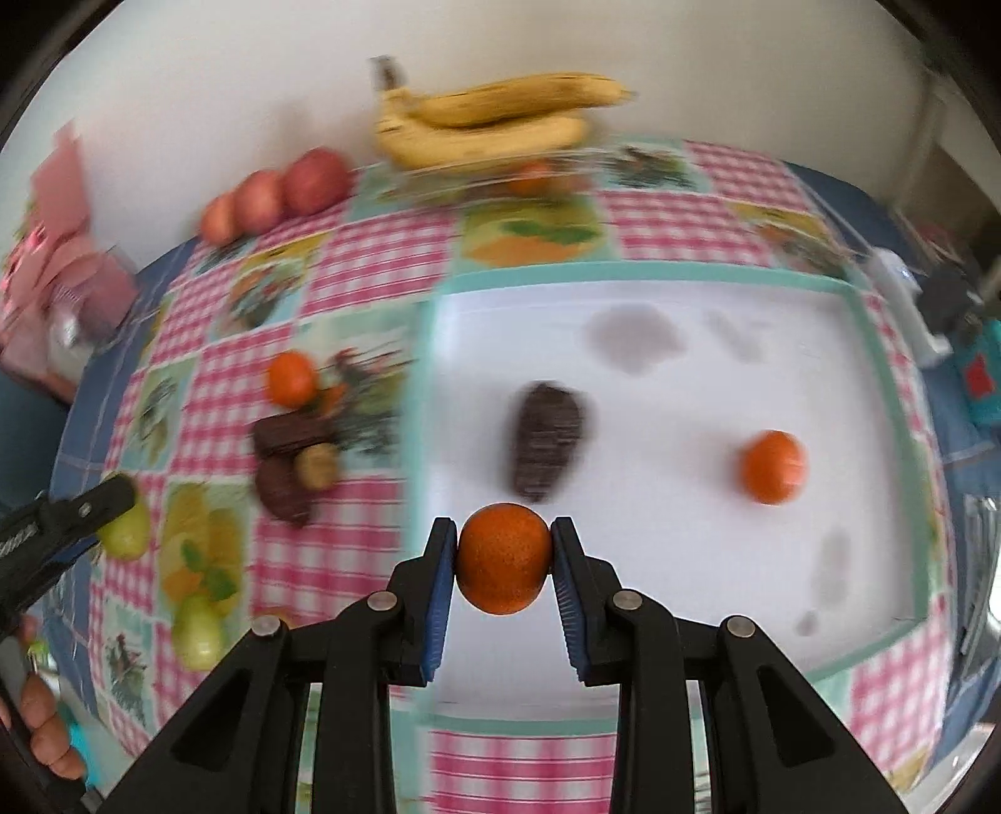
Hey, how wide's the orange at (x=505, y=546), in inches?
Somewhere near 1.1 inches.
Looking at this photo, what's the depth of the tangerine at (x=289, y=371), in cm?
21.4 centimetres, roughly.
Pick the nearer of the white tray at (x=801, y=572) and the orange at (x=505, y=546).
Going with the orange.
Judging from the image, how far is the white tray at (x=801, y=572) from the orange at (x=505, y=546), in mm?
Estimated: 173 millimetres.
